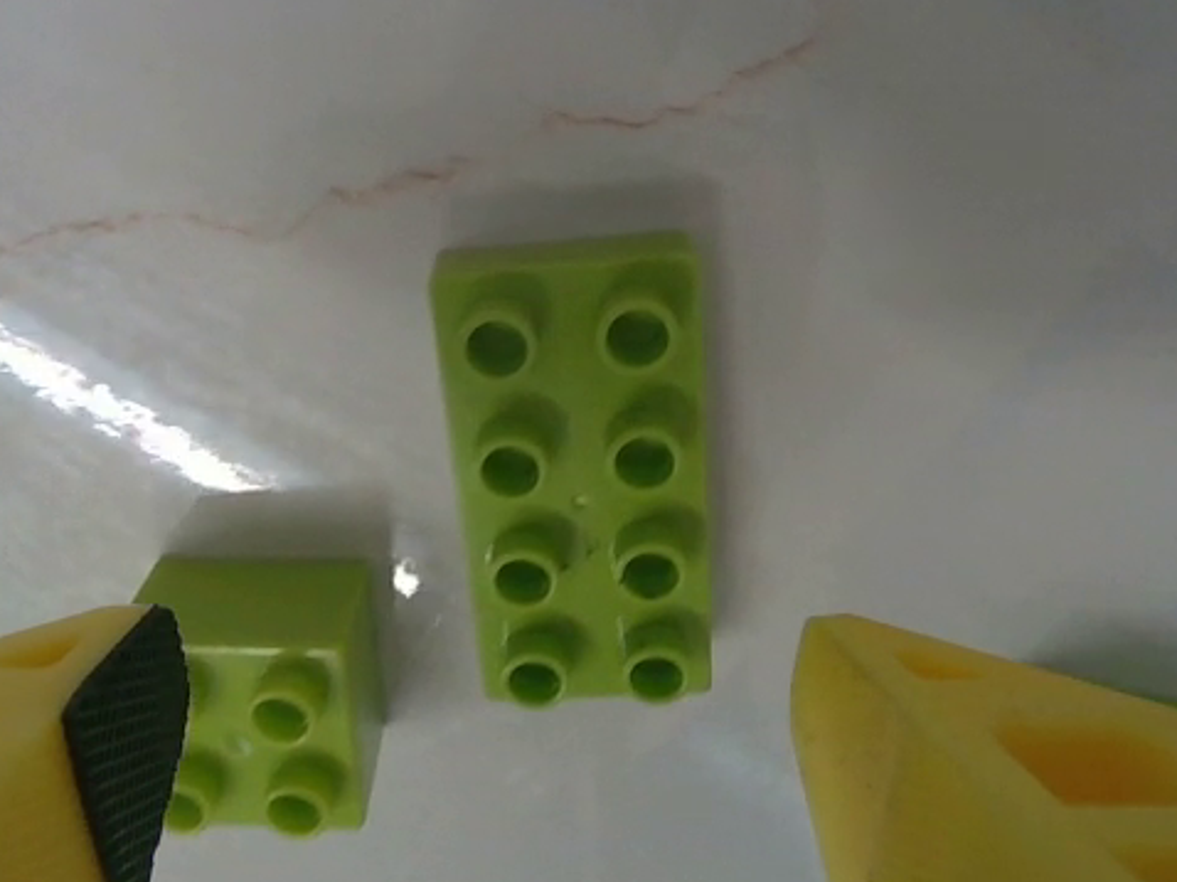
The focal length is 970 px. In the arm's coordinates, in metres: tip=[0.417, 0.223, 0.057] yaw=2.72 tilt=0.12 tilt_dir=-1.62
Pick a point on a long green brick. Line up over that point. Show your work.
Long green brick: pixel (574, 469)
Where the gripper would land: (494, 498)
Error right in the picture: about 0.010 m
Error up in the picture: about 0.005 m
Picture right, in the arm's axes = (cos(yaw), sin(yaw)) = (cos(2.72), sin(2.72)) = (-0.912, 0.409)
Picture up, in the arm's axes = (-sin(yaw), cos(yaw)) = (-0.409, -0.912)
Move = error right * picture right + error up * picture up = 0.010 * (-0.912, 0.409) + 0.005 * (-0.409, -0.912) = (-0.011, 0.000) m
New position = tip + move = (0.417, 0.223) + (-0.011, 0.000) = (0.406, 0.223) m
Distance to move = sqrt((-0.011)^2 + 0.000^2) = 0.011 m
Lined up before moving (within 0.02 m)? 0.011 < 0.02, so yes
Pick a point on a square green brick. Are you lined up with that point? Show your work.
Square green brick: pixel (267, 691)
Where the gripper would land: (494, 498)
Error right in the picture: about -0.028 m
Error up in the picture: about -0.025 m
Picture right, in the arm's axes = (cos(yaw), sin(yaw)) = (cos(2.72), sin(2.72)) = (-0.912, 0.409)
Picture up, in the arm's axes = (-sin(yaw), cos(yaw)) = (-0.409, -0.912)
Move = error right * picture right + error up * picture up = -0.028 * (-0.912, 0.409) + (-0.025) * (-0.409, -0.912) = (0.036, 0.011) m
New position = tip + move = (0.417, 0.223) + (0.036, 0.011) = (0.453, 0.234) m
Distance to move = sqrt(0.036^2 + 0.011^2) = 0.038 m
Lined up (within 0.02 m)? 0.038 >= 0.02, so no
